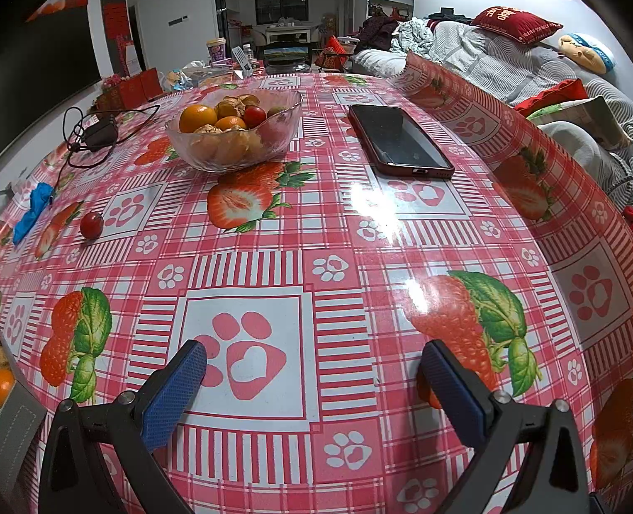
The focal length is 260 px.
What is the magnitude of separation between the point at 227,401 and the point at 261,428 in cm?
1.9

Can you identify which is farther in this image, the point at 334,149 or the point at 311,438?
the point at 334,149

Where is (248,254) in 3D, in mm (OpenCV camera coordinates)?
(-40, -2, 145)

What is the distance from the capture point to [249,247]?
0.148m

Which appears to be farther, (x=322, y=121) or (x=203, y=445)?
(x=322, y=121)

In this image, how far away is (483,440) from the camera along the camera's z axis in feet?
0.156

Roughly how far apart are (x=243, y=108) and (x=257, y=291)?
0.614 ft

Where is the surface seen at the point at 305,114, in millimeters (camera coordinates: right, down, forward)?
(-13, -179, 284)

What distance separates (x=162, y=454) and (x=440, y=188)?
254 mm

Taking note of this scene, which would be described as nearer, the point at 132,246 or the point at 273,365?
the point at 273,365

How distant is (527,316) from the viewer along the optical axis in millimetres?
115

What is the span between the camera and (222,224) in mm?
161

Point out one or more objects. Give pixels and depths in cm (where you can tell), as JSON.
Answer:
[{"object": "strawberry-print tablecloth", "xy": [527, 162]}, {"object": "sofa", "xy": [505, 54]}, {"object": "glass bowl", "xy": [232, 153]}, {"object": "dark phone", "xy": [398, 138], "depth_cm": 22.4}]

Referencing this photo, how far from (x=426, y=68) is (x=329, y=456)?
530 millimetres

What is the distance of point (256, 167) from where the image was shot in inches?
8.01

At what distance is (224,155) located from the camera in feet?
0.588

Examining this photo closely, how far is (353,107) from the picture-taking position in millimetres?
278

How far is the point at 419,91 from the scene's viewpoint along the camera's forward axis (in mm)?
350
